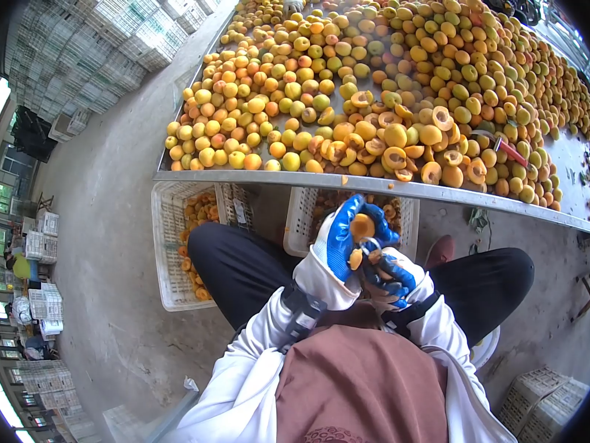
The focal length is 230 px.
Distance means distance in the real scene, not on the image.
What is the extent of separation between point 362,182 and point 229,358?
1.291 feet

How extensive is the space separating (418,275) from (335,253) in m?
0.158

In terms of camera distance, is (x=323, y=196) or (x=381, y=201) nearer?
(x=381, y=201)

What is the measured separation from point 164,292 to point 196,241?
0.454 meters

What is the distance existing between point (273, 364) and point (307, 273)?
0.139 metres

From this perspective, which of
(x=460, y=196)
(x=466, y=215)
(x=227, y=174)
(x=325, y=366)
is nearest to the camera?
(x=325, y=366)

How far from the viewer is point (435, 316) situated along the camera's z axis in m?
0.310

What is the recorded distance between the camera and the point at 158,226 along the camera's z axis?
78.4 cm

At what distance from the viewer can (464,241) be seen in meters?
0.693

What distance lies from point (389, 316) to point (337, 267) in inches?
6.91

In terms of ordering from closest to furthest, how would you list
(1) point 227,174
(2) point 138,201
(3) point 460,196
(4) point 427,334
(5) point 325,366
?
1. (5) point 325,366
2. (4) point 427,334
3. (3) point 460,196
4. (1) point 227,174
5. (2) point 138,201

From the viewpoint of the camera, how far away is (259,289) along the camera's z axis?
0.436 m

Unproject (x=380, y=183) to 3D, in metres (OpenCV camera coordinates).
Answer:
(0.159, -0.071, 0.397)

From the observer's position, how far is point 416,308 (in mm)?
334

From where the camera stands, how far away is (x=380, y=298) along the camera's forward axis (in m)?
0.328

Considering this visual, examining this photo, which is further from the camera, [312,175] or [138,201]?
[138,201]

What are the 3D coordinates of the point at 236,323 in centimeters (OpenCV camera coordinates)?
(-12.7, 22.5, 45.0)

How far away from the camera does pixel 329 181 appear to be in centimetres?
42.8

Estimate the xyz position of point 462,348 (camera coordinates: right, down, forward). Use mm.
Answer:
(301, 224, 269)

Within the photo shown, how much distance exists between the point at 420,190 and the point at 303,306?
289 millimetres

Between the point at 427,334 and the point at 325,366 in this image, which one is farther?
the point at 427,334

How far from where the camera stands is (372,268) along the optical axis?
0.314 metres

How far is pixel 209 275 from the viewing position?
0.443m
